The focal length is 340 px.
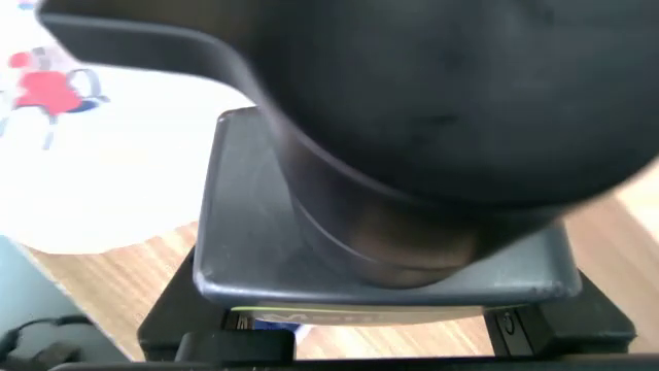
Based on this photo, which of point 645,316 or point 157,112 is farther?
point 645,316

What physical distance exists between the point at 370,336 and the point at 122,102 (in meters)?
0.29

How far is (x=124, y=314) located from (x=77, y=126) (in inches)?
5.87

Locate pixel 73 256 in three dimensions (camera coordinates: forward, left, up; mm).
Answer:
(252, 193, -54)

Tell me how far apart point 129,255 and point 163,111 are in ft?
0.39

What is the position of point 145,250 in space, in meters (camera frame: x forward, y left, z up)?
(0.264, 0.144, -0.052)

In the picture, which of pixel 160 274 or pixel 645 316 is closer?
pixel 160 274

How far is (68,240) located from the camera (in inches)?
9.68

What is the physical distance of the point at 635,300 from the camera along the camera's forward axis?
397 mm

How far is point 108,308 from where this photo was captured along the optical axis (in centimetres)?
25.1

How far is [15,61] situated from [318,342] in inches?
12.91

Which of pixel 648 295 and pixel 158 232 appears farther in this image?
pixel 648 295

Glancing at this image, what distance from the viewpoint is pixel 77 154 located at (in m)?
0.25

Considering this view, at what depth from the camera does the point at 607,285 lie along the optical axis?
1.279ft

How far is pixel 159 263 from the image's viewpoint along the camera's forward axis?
265 mm

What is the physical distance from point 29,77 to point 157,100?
0.09m

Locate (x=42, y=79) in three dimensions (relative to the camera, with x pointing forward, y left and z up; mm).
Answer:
(256, 221, 82)

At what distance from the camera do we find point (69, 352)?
81.4 cm

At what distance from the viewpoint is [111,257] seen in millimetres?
258

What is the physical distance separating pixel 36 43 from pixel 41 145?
0.280 feet

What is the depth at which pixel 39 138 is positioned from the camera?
248 millimetres
